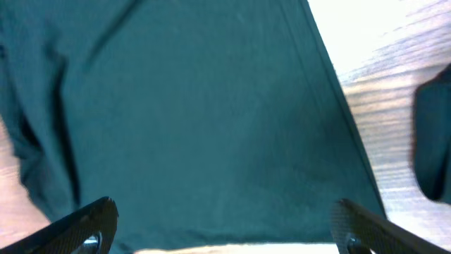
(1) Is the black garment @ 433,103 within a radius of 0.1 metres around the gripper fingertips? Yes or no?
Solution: No
